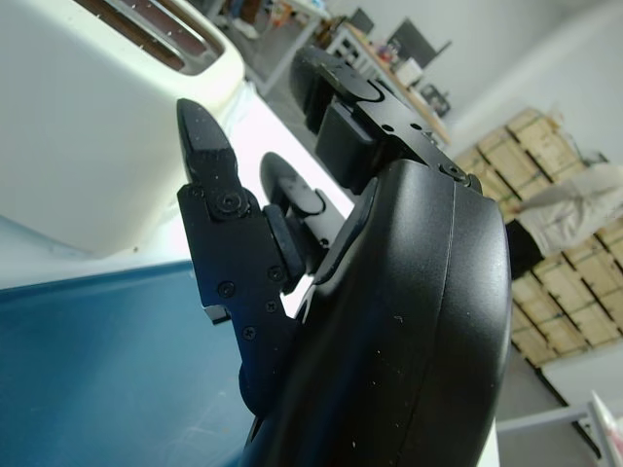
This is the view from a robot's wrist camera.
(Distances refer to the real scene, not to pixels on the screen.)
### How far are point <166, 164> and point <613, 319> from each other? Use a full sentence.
The actual distance between point <166, 164> and point <613, 319> is close to 378.2 cm.

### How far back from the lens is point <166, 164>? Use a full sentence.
The range from the camera to point <166, 164> is 17.4 cm.

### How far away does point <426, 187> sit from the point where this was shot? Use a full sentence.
The distance between the lens and point <426, 187> is 7.3 cm.

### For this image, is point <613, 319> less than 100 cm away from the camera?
nope

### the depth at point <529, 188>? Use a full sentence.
The camera is separated from point <529, 188> by 261.1 cm.

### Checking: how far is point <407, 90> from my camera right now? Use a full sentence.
Point <407, 90> is at a depth of 271.8 cm.

